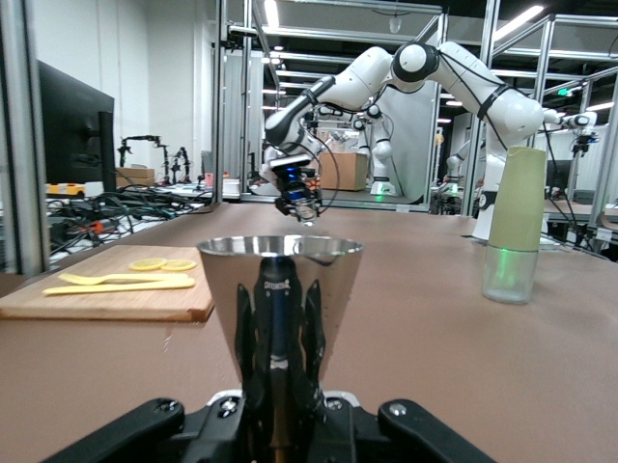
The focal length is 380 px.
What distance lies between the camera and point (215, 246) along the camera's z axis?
13.2cm

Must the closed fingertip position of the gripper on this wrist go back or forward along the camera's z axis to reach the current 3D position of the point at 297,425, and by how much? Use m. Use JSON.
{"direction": "back", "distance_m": 0.060}

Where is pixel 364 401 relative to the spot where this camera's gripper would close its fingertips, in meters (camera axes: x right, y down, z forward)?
(0.053, 0.075, 0.143)

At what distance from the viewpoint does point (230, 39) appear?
1652 millimetres

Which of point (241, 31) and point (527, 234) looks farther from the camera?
point (241, 31)

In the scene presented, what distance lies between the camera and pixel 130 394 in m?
0.298

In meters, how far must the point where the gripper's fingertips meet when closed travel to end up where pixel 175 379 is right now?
0.201

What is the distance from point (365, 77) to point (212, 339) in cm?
76.7

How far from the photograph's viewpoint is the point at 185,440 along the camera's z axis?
0.316 feet

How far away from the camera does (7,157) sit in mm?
500

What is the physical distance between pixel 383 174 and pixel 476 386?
265.3cm

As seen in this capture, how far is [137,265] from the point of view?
0.578m

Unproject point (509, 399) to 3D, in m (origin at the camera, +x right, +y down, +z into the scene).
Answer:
(0.170, 0.142, 0.321)

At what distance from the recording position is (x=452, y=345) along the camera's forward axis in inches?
16.43

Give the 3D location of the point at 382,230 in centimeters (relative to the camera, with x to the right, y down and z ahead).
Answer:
(22.7, -1.8, 120.6)

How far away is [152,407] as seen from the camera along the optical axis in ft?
0.376

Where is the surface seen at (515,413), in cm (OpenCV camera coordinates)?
(16.5, 14.5, 30.1)

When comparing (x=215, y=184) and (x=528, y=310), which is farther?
(x=215, y=184)

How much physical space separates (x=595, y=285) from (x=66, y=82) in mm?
1369

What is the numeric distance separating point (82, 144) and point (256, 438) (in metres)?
1.305

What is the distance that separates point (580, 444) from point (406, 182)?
265.1cm

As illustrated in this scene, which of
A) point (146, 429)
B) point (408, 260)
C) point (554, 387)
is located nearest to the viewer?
point (146, 429)

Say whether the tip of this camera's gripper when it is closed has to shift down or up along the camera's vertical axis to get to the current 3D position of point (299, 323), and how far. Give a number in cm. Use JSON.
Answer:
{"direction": "up", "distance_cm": 3.9}

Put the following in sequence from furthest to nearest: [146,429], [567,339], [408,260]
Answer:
[408,260] > [567,339] > [146,429]

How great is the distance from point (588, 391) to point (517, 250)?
9.69 inches

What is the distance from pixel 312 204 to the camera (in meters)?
1.058

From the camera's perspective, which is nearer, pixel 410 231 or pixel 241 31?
pixel 410 231
